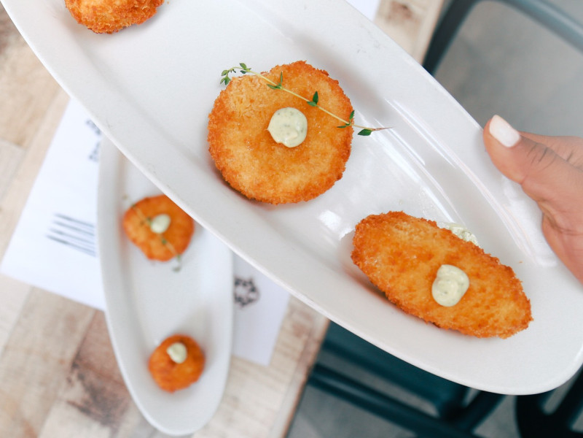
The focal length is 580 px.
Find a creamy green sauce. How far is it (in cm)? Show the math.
Location: (288, 127)
Edges: (274, 112), (302, 141)
Apparent size = sqrt((302 - 274)^2 + (141 - 112)^2) = 40 px
Actual size: about 1.7 cm
Depth = focal length * actual size / apparent size = 580 * 1.7 / 40 = 24.6 cm
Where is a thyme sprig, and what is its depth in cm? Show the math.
Location: (308, 101)
Edges: (227, 69), (387, 128)
Apparent size = sqrt((387 - 227)^2 + (128 - 69)^2) = 171 px
Actual size: about 7.3 cm
Depth = focal length * actual size / apparent size = 580 * 7.3 / 171 = 24.8 cm
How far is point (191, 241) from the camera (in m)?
0.303
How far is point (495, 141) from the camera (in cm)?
24.0
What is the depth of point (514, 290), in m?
0.249
